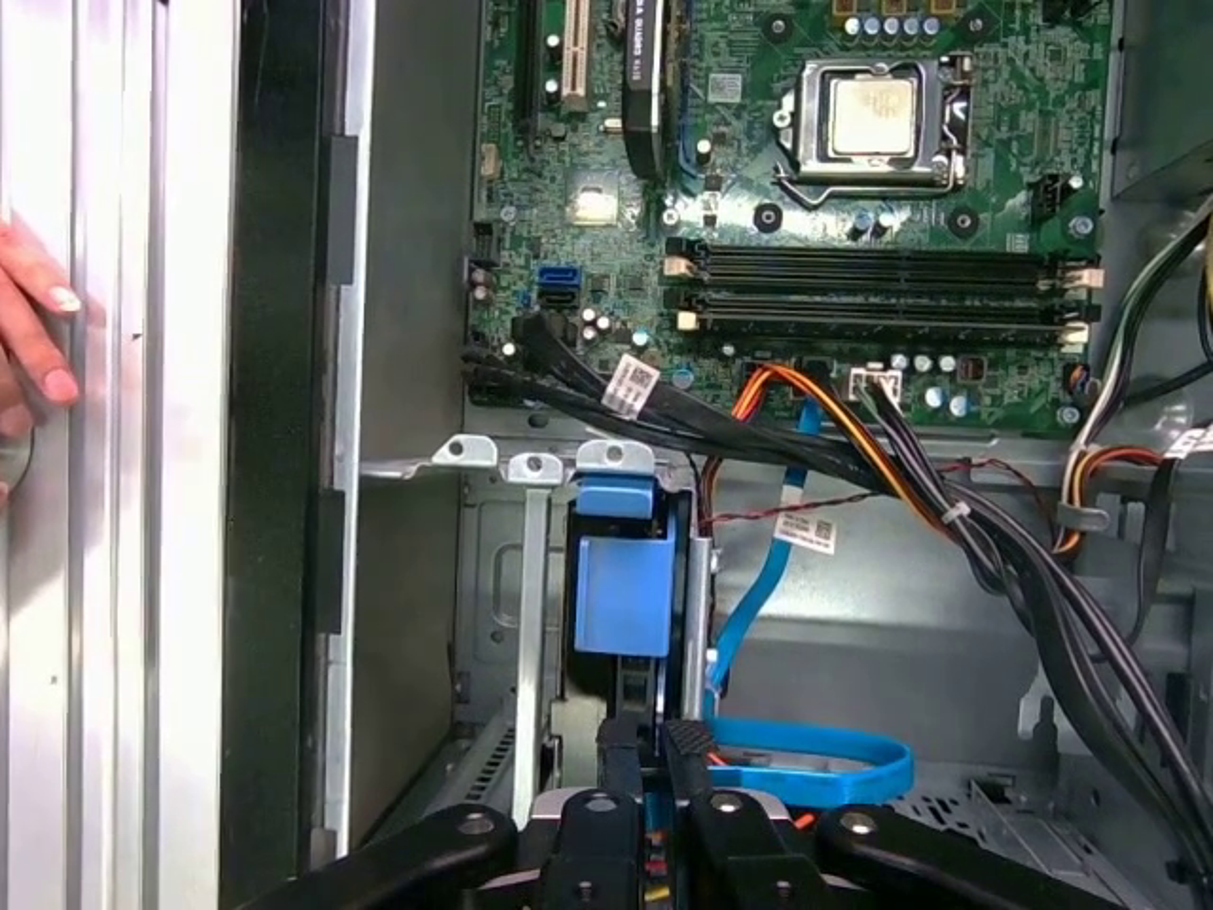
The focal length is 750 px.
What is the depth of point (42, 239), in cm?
35.5
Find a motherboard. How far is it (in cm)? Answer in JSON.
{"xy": [844, 190], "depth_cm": 29.5}
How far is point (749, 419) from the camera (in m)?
0.270
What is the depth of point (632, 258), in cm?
30.6
